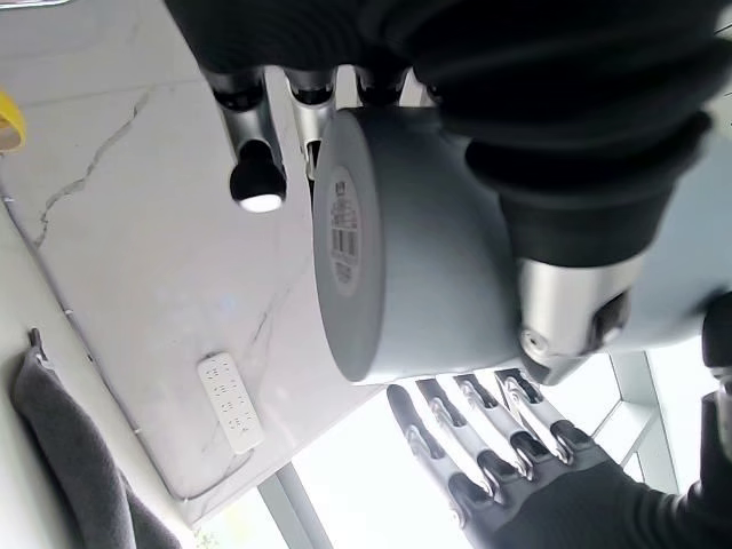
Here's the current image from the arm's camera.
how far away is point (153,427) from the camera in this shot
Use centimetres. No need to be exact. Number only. 66
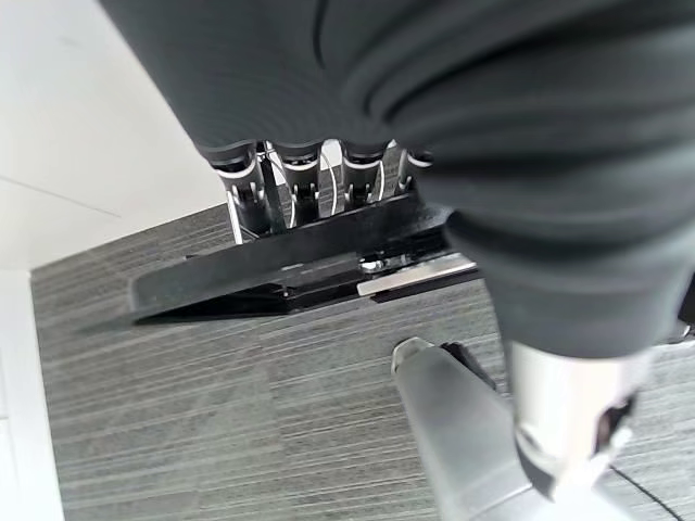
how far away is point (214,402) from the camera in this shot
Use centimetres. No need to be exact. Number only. 84
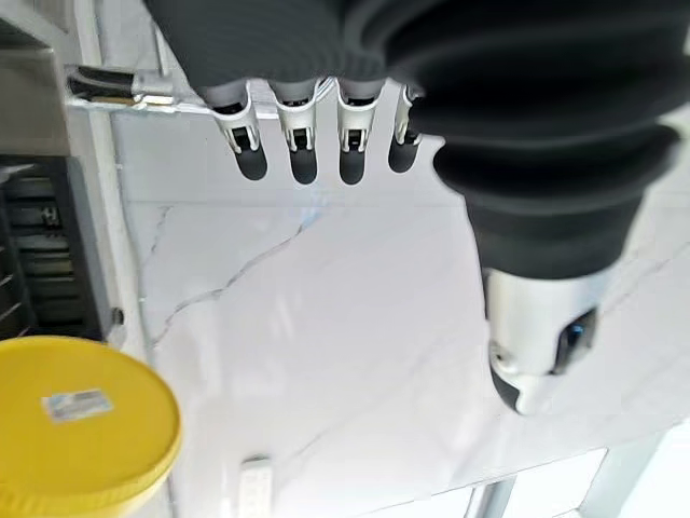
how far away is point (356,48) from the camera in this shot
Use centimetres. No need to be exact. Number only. 7
